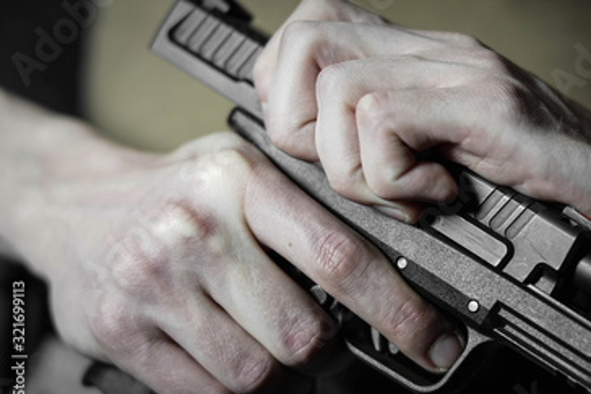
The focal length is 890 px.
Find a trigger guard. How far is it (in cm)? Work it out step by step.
Position in the image: (424, 376)
Opposite edges: (353, 354), (481, 364)
Size in the image = √((481 - 353)² + (364 - 354)²) = 128 px
Actual size ≈ 4.3 cm
Depth = focal length · actual size / size in the image = 890 · 4.3 / 128 = 29.9 cm
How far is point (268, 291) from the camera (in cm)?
30.1
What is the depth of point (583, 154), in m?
0.274
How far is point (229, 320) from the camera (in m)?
0.315
